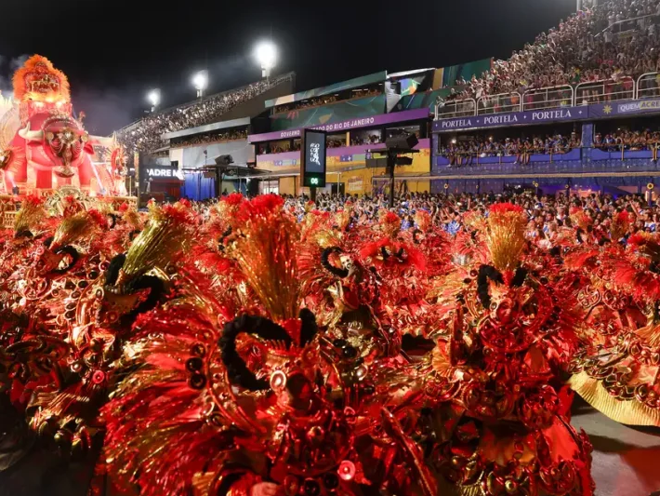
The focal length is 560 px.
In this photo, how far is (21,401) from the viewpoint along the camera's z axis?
302 cm

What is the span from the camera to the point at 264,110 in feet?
98.5

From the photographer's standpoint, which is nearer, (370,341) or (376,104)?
(370,341)

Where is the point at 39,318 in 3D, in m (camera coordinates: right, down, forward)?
(-1.67, 0.41, 3.22)

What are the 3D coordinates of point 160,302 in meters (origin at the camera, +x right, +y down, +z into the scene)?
(-0.77, 0.25, 2.53)

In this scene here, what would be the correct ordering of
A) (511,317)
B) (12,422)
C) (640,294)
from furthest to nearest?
(640,294)
(12,422)
(511,317)

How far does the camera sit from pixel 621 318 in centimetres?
445

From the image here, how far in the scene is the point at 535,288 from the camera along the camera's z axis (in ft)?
8.02

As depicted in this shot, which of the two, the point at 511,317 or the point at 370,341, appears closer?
the point at 511,317

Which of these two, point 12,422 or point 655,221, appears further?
point 655,221

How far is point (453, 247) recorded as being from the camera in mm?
5620

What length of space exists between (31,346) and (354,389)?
1805mm

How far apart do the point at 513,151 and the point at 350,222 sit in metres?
8.58

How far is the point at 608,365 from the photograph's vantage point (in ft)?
12.3

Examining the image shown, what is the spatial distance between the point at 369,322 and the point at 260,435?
2.14m

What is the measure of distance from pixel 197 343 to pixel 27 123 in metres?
13.8

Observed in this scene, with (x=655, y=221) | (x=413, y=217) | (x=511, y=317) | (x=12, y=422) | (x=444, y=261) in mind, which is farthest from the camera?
(x=413, y=217)

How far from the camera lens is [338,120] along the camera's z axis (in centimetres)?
2457

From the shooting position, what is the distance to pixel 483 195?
13.9 meters

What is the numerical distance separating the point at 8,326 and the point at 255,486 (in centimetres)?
257

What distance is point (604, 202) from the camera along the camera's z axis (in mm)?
10847

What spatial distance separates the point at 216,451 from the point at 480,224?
2.30 meters

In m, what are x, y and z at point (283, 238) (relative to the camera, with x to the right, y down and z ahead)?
(-0.13, -0.03, 1.54)
